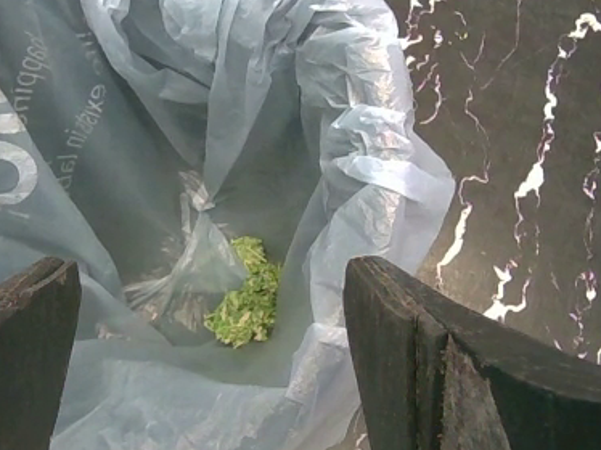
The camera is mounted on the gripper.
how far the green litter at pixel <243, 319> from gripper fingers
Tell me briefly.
It's 291 mm.
